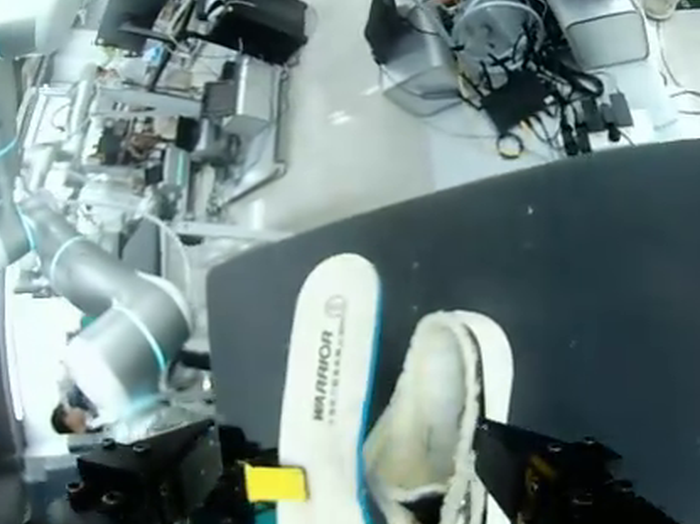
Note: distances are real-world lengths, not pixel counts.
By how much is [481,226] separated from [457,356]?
11.5 centimetres

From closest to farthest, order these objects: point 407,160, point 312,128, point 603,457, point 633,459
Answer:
point 603,457, point 633,459, point 407,160, point 312,128

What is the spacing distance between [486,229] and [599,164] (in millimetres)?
117

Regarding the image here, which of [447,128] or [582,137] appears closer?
[582,137]

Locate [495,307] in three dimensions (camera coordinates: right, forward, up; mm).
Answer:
(123, 282, -36)

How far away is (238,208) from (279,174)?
0.50 metres

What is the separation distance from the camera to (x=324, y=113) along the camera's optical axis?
5.435ft

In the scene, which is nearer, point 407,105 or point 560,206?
point 560,206

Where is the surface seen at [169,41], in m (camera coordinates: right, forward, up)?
(-1.024, 1.588, 1.324)

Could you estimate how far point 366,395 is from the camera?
6.57 inches

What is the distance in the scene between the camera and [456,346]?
0.28 metres

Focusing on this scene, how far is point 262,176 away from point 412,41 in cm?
123.0

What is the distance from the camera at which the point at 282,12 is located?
1723 millimetres

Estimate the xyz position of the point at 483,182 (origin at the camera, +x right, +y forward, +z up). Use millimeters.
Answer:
(119, 300, 73)

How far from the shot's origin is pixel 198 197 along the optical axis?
9.218 ft

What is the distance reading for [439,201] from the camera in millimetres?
331

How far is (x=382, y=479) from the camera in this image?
0.735 ft

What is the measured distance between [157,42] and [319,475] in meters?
2.45

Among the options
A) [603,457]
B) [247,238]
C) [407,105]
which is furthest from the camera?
[247,238]

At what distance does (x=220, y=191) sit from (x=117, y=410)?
7.364 ft

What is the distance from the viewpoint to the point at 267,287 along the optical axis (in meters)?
0.55

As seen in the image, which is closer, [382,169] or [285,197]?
[382,169]

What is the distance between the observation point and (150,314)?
36.8 cm
